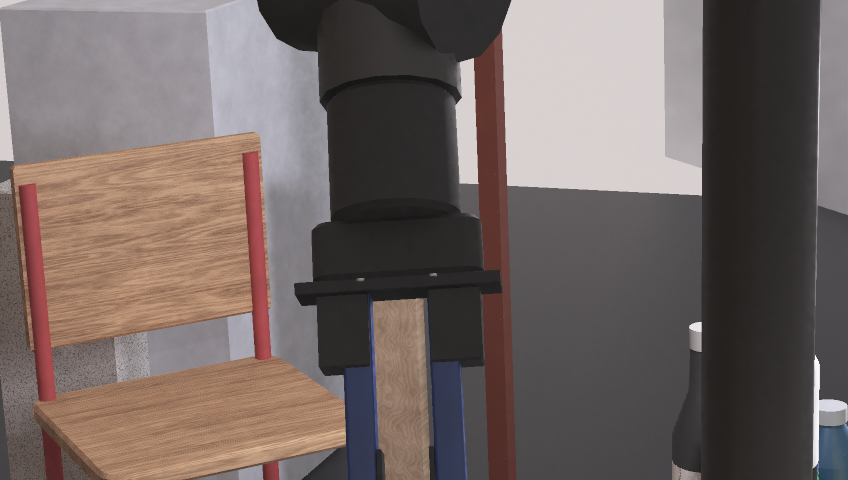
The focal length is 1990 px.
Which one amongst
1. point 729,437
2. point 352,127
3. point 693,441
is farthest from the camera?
point 693,441

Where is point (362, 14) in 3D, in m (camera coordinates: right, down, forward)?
(-0.029, -0.106, 0.939)

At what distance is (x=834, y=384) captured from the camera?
452.0cm

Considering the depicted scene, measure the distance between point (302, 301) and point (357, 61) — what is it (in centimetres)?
11.6

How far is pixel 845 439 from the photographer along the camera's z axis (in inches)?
65.81

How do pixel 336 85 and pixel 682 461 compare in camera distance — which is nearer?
pixel 336 85

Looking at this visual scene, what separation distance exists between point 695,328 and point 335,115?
2.448ft

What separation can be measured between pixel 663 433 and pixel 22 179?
5.509ft

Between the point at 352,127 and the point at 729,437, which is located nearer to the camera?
the point at 352,127

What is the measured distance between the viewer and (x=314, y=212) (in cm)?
407.2

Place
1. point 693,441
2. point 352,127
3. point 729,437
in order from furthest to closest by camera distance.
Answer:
point 693,441 → point 729,437 → point 352,127

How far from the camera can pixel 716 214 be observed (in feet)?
3.84

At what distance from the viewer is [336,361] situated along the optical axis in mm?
919

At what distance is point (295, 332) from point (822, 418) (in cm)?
242.3

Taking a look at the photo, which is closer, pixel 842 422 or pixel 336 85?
pixel 336 85

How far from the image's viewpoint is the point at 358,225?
3.057 feet

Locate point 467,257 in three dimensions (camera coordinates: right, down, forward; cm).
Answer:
(2.0, 0.8, 92.4)

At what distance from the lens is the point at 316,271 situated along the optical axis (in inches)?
36.66

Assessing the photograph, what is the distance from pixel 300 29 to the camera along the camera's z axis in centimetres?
97.6

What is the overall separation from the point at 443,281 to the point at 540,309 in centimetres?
426.2

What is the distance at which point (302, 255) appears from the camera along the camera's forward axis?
4030 mm

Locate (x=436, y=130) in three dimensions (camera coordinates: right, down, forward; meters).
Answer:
(0.006, -0.051, 0.932)

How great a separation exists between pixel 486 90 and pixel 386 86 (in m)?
2.38
